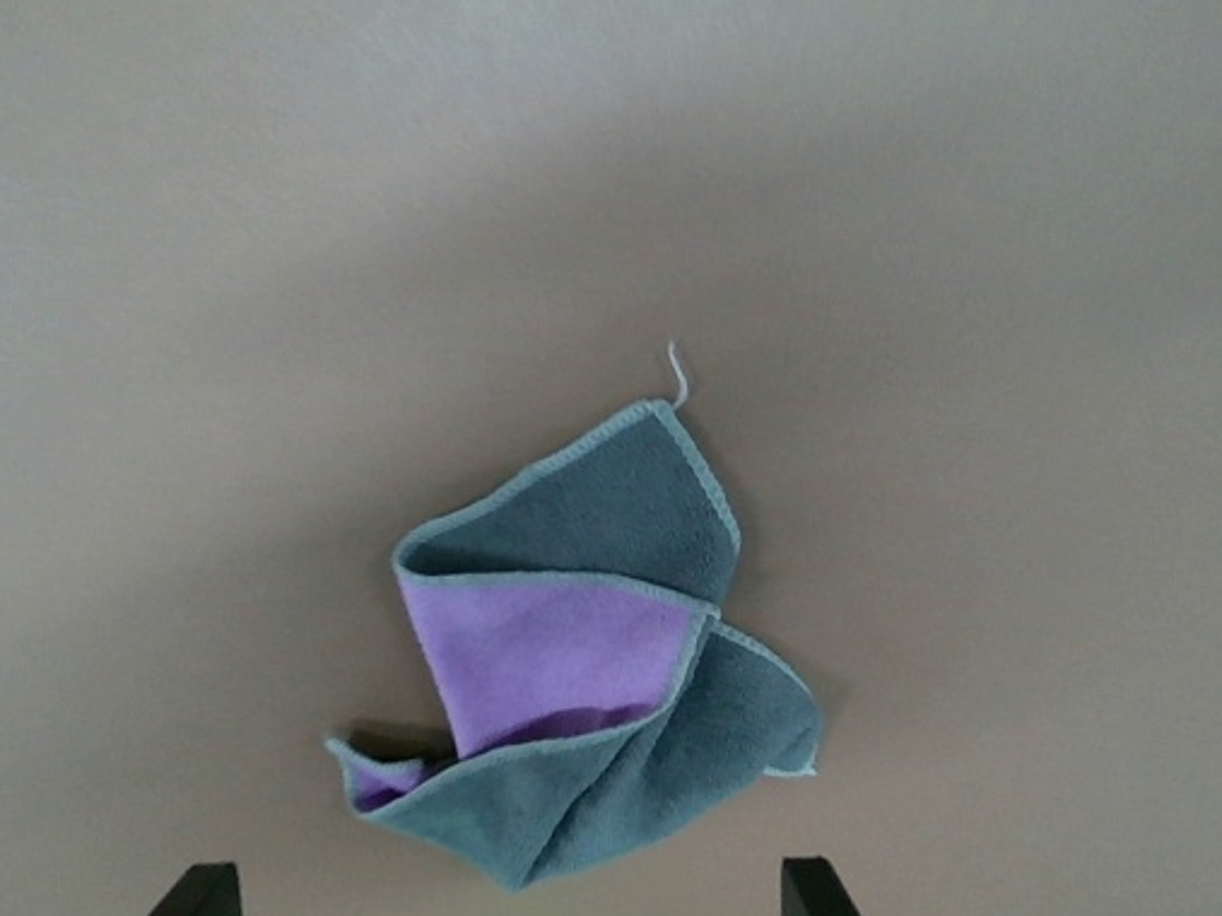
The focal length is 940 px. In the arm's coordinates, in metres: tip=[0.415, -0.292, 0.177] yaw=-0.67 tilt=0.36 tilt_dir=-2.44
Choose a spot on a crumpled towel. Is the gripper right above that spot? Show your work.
Crumpled towel: at (584, 676)
Spot straight below the gripper: (578, 465)
Offset right in the image ≈ 0.001 m
Offset up in the image ≈ -0.086 m
Image right, in the arm's axes = (cos(yaw), sin(yaw)) = (cos(-0.67), sin(-0.67)) = (0.784, -0.621)
Image up, in the arm's axes = (-sin(yaw), cos(yaw)) = (0.621, 0.784)
Move = offset right × image right + offset up × image up = 0.001 × (0.784, -0.621) + (-0.086) × (0.621, 0.784) = (-0.053, -0.068) m
New position = tip + move = (0.415, -0.292) + (-0.053, -0.068) = (0.362, -0.360) m
Length of the move = √((-0.053)² + (-0.068)²) = 0.086 m
Lined up (within 0.02 m)? 0.086 ≥ 0.02, so no
